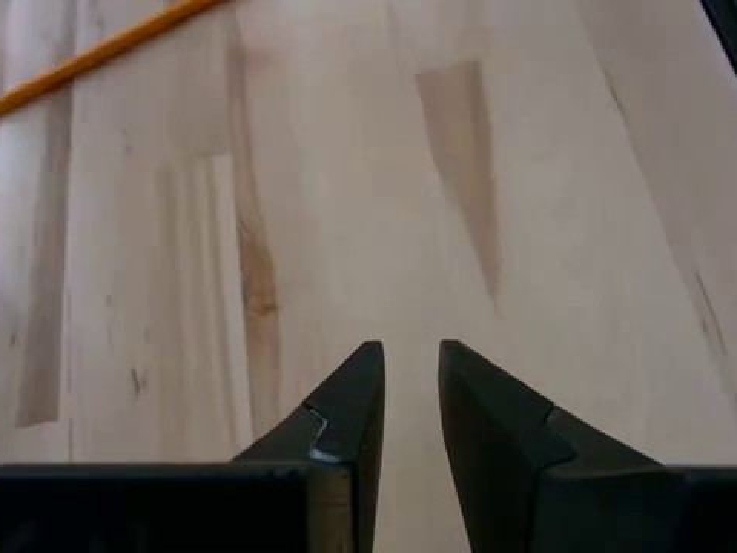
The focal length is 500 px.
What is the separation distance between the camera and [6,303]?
24.4 cm

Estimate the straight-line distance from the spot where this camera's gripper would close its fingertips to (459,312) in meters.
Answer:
0.106

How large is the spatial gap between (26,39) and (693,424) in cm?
40.0

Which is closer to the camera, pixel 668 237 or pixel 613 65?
pixel 668 237

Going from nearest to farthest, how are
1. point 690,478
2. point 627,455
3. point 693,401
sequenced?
point 690,478 < point 627,455 < point 693,401

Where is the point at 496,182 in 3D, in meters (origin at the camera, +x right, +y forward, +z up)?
(0.058, 0.223, 0.042)

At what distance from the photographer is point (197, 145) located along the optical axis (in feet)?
0.837

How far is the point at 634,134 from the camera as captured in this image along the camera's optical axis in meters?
0.220

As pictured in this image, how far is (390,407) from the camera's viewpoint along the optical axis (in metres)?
0.202

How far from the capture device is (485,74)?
240 mm

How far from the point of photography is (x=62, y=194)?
25.9 centimetres

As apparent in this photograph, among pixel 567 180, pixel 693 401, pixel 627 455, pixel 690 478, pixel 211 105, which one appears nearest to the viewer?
pixel 690 478

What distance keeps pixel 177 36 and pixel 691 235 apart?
0.280 meters

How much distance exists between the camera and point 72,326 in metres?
0.235

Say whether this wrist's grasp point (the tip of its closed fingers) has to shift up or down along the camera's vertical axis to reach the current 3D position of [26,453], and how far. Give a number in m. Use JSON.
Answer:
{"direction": "down", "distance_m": 0.059}

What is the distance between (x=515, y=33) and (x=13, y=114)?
0.278 metres

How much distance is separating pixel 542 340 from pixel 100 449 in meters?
0.195

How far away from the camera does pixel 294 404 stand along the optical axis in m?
0.208

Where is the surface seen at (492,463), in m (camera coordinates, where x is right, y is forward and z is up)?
(0.018, 0.071, -0.027)

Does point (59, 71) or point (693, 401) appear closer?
point (693, 401)

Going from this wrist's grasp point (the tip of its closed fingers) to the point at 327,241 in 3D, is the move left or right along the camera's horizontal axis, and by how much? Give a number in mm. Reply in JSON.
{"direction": "left", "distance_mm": 30}

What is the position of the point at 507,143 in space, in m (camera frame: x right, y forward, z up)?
(0.064, 0.228, 0.061)

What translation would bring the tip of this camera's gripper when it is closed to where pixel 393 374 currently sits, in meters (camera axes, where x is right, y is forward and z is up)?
(-0.001, 0.098, -0.021)

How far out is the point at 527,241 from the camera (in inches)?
8.42

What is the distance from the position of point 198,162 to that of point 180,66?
0.063 m

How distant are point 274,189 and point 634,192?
0.163 metres
